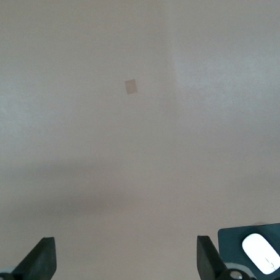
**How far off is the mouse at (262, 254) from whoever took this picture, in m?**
0.563 m from the camera.

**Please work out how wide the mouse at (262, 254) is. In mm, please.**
I'd say 58 mm.

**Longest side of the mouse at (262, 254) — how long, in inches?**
Around 4.2 in, longest side.

